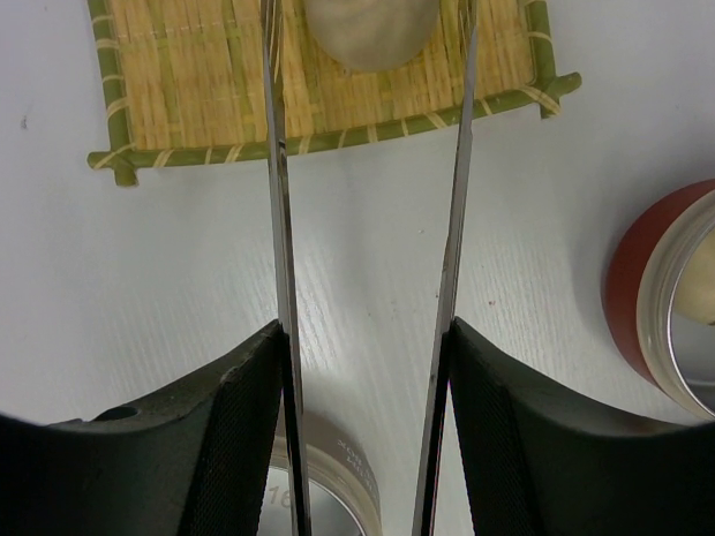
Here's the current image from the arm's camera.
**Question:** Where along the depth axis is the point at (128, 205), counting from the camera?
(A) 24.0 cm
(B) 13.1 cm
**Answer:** A

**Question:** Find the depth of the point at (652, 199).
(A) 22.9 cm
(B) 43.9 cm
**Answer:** A

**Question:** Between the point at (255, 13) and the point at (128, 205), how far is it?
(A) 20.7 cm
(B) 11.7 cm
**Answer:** B

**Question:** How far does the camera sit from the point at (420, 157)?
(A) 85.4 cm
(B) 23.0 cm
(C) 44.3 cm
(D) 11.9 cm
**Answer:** B

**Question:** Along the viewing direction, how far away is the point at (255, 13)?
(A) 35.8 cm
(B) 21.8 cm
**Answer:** B

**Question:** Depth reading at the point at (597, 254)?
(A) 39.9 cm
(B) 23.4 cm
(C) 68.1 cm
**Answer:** B

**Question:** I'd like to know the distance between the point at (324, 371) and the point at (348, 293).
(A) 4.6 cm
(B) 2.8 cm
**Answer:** A

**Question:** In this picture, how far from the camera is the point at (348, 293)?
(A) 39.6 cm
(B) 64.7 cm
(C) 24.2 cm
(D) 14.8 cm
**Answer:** C

